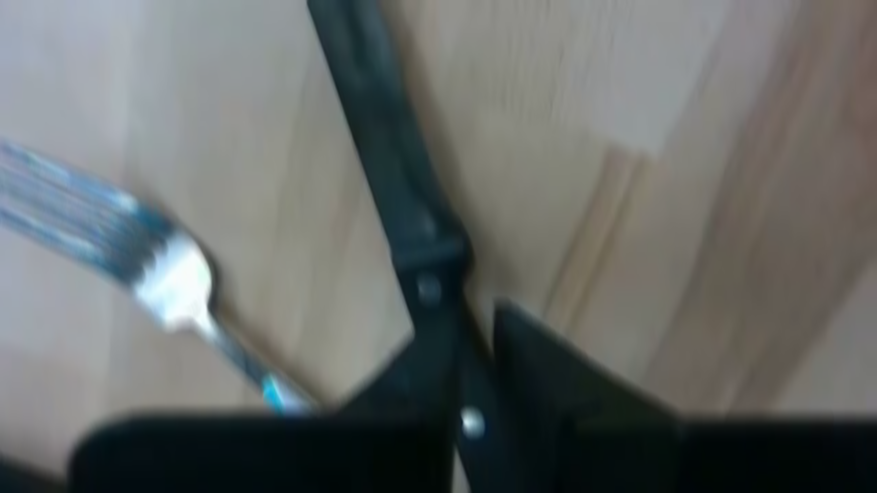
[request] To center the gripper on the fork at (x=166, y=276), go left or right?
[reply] For the fork at (x=166, y=276), it's left.
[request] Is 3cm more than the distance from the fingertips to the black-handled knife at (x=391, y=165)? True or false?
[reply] False
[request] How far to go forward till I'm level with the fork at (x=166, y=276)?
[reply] I'd say 2.2cm.
